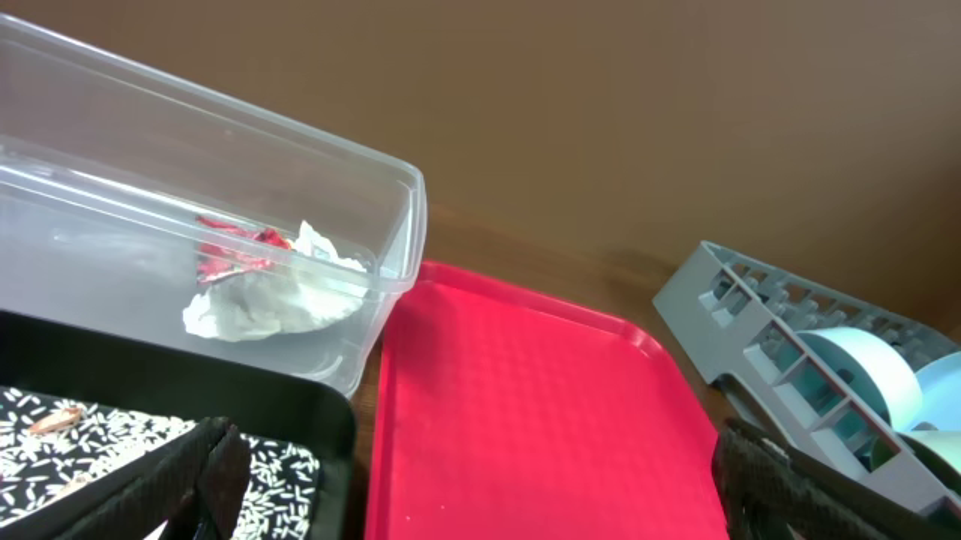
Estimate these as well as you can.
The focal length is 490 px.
Q1. What is the current distance between the fingertips and the red serving tray at (545,437)?
1. 5.9 cm
2. 27.5 cm
3. 59.2 cm
4. 12.7 cm
A1. 2

Q2. Which way, and how far, should the hand shift sideways to be centered on the black tray at (71,362)?
1. left 19.9 cm
2. right 19.9 cm
A2. 1

Q3. In the direction the gripper is pointing, how far off is the black tray at (71,362)?
1. 3.2 cm
2. 1.7 cm
3. 6.2 cm
4. 12.0 cm
A3. 4

